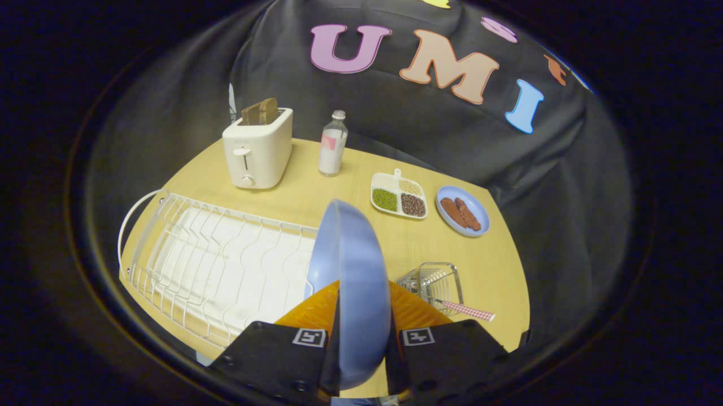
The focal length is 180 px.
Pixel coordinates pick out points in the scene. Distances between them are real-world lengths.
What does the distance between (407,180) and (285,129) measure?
1.251 ft

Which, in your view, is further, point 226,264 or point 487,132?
point 487,132

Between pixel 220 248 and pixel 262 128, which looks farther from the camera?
pixel 262 128

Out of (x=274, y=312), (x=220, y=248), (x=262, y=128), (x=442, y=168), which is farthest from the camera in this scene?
(x=442, y=168)

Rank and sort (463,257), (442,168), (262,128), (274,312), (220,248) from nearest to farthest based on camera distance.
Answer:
(274,312) → (220,248) → (262,128) → (463,257) → (442,168)

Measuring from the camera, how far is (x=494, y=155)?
0.658 meters

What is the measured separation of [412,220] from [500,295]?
351mm

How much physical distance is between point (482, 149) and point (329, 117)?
0.691 m

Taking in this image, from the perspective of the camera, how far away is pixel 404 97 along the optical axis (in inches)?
22.72

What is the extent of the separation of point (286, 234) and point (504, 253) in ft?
2.009

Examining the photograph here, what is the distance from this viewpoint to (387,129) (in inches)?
28.05

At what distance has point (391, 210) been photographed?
433 millimetres

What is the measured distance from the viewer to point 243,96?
0.555 meters

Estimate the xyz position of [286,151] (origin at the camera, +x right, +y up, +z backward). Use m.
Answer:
(-0.214, 0.180, -0.436)

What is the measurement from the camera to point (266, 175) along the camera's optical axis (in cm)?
36.7

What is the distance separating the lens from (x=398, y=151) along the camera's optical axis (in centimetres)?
78.5

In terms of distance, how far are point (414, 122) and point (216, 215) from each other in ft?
2.487

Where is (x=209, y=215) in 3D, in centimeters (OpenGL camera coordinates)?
(-32.6, -1.1, -28.2)

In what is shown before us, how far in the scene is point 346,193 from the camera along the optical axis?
18.18 inches

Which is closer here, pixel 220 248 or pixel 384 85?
pixel 220 248

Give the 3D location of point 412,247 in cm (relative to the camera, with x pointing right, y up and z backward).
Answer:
(10.0, -9.5, -39.1)

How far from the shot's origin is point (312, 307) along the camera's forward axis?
91 millimetres

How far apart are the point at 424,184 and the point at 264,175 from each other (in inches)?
18.44
